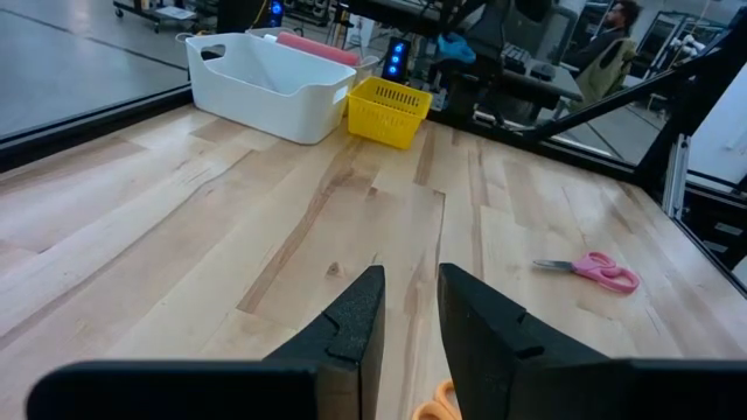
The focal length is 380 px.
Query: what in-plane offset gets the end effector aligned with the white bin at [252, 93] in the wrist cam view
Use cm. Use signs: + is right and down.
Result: -16.4, -3.6
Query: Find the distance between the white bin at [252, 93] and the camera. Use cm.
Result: 46.1
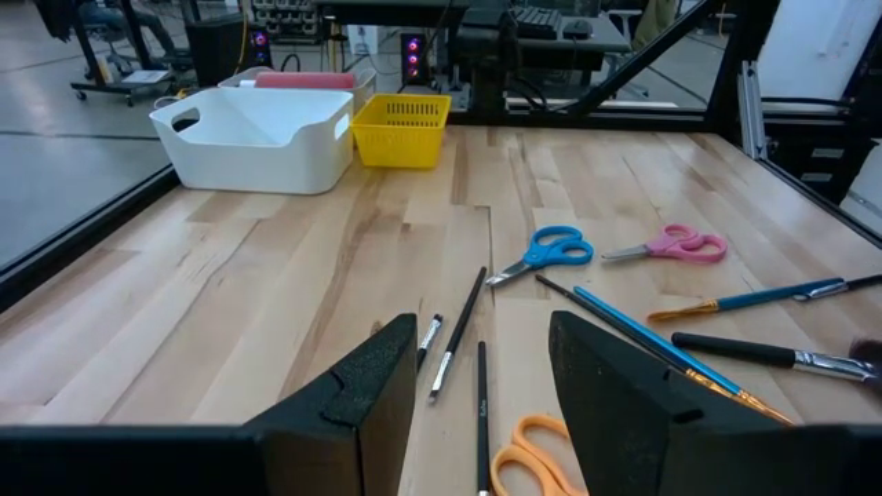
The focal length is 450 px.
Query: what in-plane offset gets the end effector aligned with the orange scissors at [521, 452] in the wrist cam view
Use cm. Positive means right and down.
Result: +3.0, +12.2
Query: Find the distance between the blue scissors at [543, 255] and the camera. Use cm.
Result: 38.9
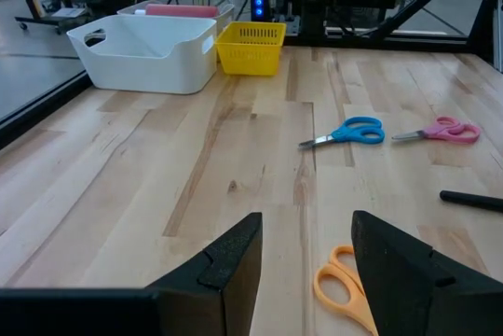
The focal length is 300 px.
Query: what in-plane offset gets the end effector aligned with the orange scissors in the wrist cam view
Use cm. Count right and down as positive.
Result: +4.0, +10.1
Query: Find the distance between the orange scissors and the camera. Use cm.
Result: 20.3
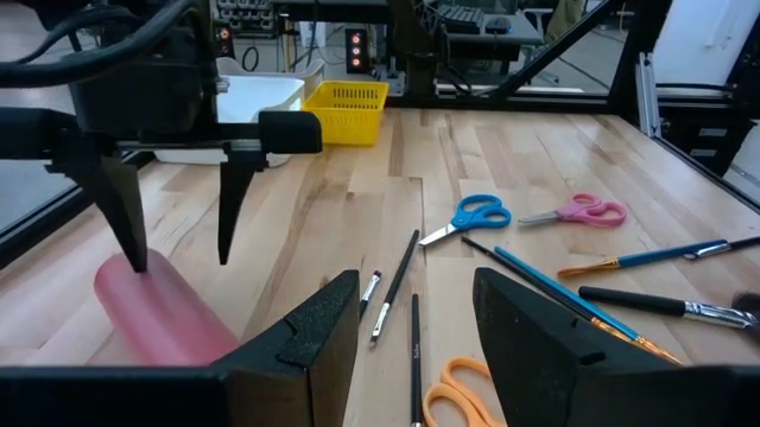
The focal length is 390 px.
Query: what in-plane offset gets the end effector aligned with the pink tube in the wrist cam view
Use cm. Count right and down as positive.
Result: -13.3, +8.5
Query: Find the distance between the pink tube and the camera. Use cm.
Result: 22.5
